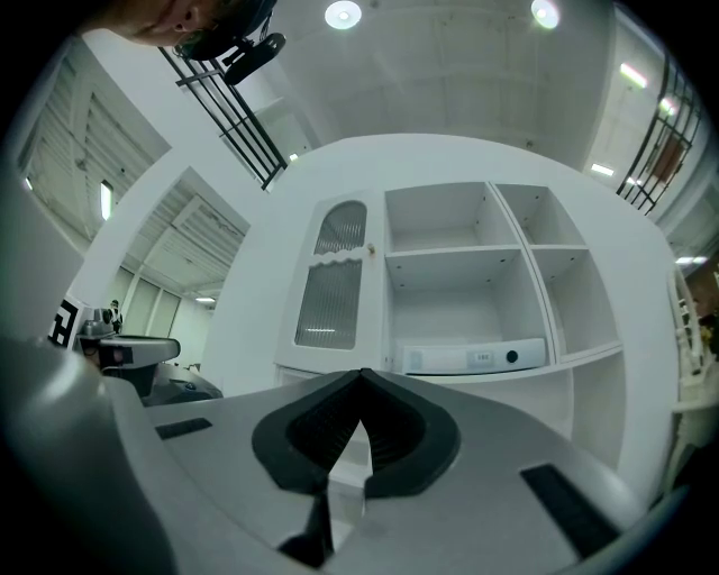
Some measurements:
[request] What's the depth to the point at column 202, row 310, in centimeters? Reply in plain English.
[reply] The range from the camera to the point at column 202, row 310 is 441.8 centimeters.
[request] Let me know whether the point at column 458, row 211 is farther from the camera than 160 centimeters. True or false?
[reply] False.
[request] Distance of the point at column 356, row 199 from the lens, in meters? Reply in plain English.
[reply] In camera coordinates, the point at column 356, row 199 has a depth of 0.607 meters.
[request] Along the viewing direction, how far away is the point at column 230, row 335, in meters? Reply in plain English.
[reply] The distance between the lens and the point at column 230, row 335 is 0.891 meters.
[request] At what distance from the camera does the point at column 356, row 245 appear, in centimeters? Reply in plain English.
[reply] The depth of the point at column 356, row 245 is 50.7 centimeters.
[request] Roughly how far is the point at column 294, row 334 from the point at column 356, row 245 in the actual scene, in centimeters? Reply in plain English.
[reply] Between the point at column 294, row 334 and the point at column 356, row 245, the distance is 31.3 centimeters.
